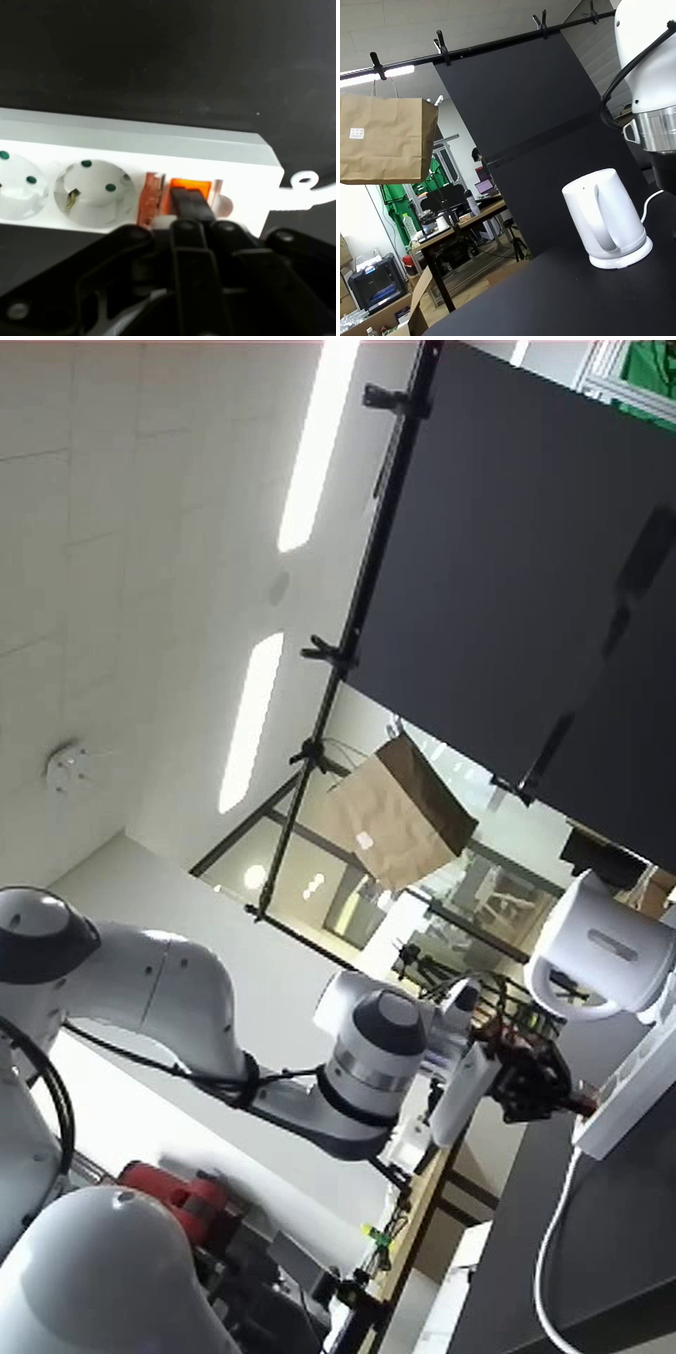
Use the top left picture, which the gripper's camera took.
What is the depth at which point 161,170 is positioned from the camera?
6.43 inches

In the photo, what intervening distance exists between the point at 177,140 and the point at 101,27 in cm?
6.5

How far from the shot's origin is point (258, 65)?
18.2 cm

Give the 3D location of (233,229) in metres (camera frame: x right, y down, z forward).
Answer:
(0.023, 0.022, 0.130)

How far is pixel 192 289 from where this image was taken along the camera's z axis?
88 millimetres

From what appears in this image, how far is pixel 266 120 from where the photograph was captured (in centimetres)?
19.7

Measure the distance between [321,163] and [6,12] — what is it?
184 millimetres

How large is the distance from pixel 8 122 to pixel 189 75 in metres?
0.092

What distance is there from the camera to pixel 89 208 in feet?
0.603

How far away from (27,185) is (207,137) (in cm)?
9.7

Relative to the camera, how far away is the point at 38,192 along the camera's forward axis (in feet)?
0.591

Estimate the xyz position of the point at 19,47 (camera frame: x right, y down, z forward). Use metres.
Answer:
(-0.072, -0.059, 0.166)

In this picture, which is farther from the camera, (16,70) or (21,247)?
(21,247)

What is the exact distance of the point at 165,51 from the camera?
174mm

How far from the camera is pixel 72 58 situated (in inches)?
6.74

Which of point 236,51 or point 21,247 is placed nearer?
point 236,51

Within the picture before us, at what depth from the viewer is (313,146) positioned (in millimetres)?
207

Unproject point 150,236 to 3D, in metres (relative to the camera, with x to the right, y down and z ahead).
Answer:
(-0.006, 0.024, 0.121)

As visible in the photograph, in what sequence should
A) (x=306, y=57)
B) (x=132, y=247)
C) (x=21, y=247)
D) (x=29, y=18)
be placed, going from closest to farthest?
(x=132, y=247)
(x=29, y=18)
(x=306, y=57)
(x=21, y=247)

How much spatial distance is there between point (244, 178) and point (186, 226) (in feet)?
0.169

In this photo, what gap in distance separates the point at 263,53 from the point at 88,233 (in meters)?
0.147

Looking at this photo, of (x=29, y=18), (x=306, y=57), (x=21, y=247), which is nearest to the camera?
(x=29, y=18)
